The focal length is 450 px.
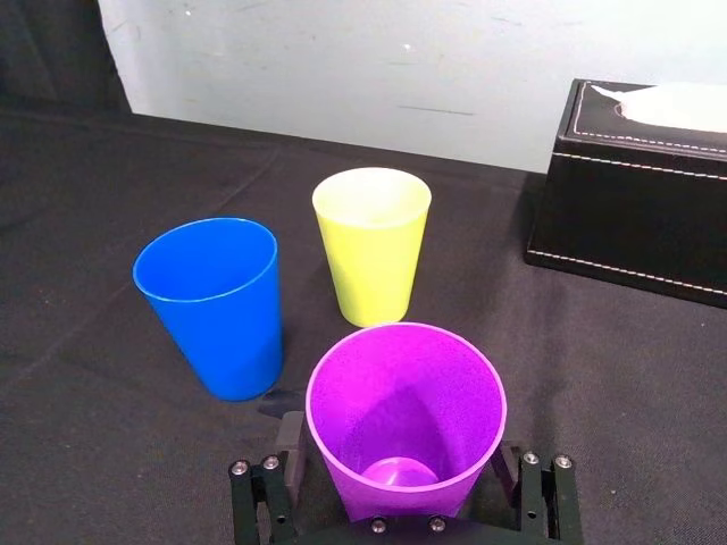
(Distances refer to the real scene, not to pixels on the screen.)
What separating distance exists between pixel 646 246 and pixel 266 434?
25.4 cm

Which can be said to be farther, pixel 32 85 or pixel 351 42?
pixel 32 85

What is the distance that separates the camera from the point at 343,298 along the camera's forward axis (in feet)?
0.880

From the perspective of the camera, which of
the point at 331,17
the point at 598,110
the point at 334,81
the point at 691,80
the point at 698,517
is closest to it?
the point at 698,517

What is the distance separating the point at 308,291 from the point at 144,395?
118mm

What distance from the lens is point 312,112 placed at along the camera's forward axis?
2.584ft

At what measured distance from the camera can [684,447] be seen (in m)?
0.214

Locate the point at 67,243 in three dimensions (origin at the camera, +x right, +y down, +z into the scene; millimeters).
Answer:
(-243, -29, 359)

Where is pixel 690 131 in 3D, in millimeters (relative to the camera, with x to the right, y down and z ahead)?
(193, -89, 266)

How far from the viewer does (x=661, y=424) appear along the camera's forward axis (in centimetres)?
22.3

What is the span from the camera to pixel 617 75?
572 millimetres

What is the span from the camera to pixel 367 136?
2.535 feet

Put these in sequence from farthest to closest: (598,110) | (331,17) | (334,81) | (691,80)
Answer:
1. (334,81)
2. (331,17)
3. (691,80)
4. (598,110)

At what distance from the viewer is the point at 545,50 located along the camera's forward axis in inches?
23.18

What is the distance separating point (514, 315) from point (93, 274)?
30.0 cm

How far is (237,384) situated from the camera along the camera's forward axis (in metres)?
0.226

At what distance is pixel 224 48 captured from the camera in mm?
781

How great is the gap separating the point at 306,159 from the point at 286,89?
0.388 metres

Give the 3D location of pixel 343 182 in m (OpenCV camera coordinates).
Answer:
(-0.014, -0.057, 0.263)

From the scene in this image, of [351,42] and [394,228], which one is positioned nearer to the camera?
[394,228]

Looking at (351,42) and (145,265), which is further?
(351,42)

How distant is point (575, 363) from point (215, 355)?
0.640 feet

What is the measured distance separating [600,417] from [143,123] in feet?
1.925
